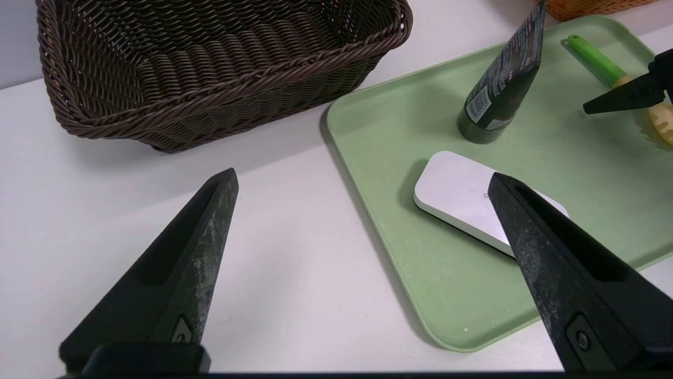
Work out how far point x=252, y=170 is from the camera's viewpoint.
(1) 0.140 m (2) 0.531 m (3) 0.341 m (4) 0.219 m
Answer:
3
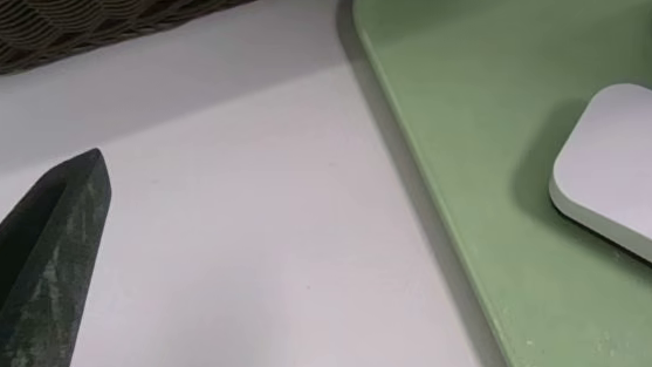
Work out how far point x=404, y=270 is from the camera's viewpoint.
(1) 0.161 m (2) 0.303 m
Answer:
2
